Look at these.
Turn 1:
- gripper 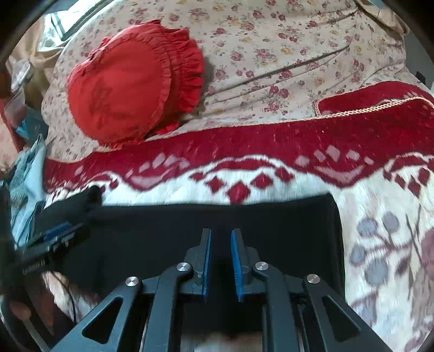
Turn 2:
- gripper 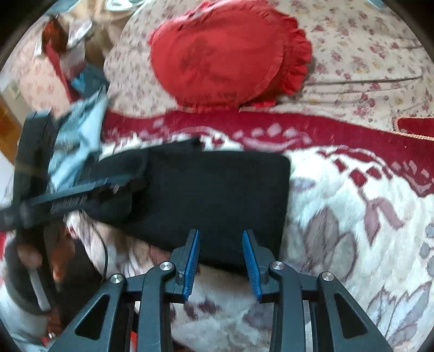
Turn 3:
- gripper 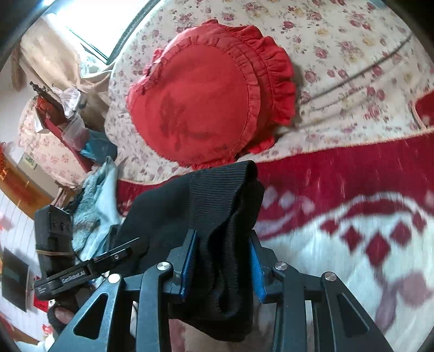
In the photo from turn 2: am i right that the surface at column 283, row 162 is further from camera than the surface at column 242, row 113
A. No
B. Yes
A
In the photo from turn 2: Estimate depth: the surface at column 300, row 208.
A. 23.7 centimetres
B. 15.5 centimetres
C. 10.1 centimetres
B
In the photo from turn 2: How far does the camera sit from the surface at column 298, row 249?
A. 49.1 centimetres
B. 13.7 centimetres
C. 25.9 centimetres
B
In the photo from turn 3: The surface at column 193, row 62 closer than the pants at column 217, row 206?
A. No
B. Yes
A
